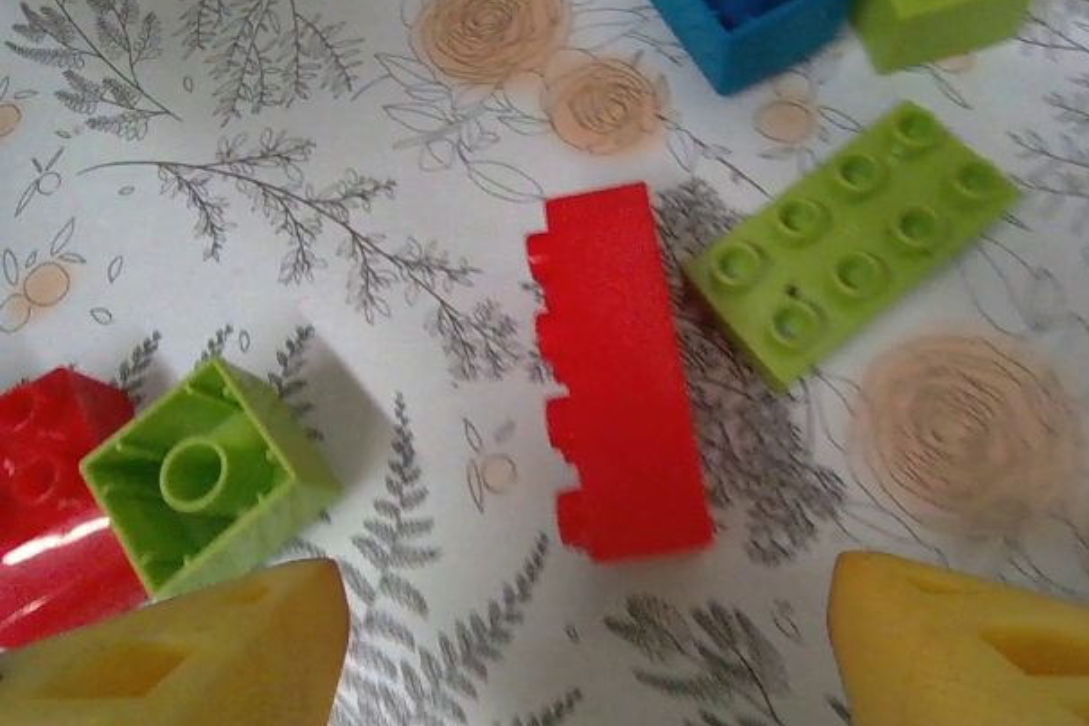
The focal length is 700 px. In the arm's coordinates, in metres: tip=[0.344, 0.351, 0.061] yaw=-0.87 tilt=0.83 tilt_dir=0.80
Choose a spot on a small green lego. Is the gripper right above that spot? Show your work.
Small green lego: pixel (800, 277)
Where the gripper would land: (613, 596)
Error right in the picture ≈ 0.041 m
Error up in the picture ≈ 0.057 m
Picture right, in the arm's axes = (cos(yaw), sin(yaw)) = (cos(-0.87), sin(-0.87)) = (0.645, -0.764)
Picture up, in the arm's axes = (-sin(yaw), cos(yaw)) = (0.764, 0.645)
Move = error right · picture right + error up · picture up = 0.041 · (0.645, -0.764) + 0.057 · (0.764, 0.645) = (0.070, 0.005) m
New position = tip + move = (0.344, 0.351) + (0.070, 0.005) = (0.414, 0.356) m
Distance to move = √(0.070² + 0.005²) = 0.070 m
Lined up (within 0.02 m)? 0.070 ≥ 0.02, so no
